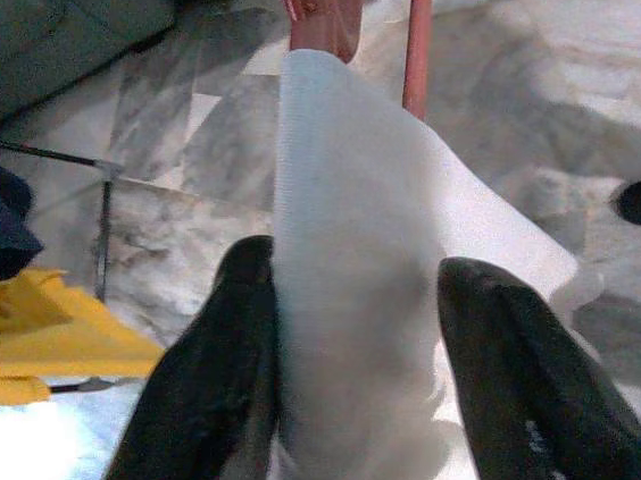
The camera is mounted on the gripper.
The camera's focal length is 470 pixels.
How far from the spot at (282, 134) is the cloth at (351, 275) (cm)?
The vector from the cloth at (351, 275) to the spot at (282, 134) has a length of 2.8cm.
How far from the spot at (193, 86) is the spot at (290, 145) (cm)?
The vector from the spot at (290, 145) to the spot at (193, 86) has a length of 115.2cm.
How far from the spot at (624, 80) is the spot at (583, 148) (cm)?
The vector from the spot at (583, 148) to the spot at (624, 80) has a length of 12.3cm.
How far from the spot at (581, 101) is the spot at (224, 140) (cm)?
The vector from the spot at (224, 140) to the spot at (581, 101) has a length of 71.5cm.
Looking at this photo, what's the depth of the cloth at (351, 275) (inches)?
The depth of the cloth at (351, 275) is 3.2in.
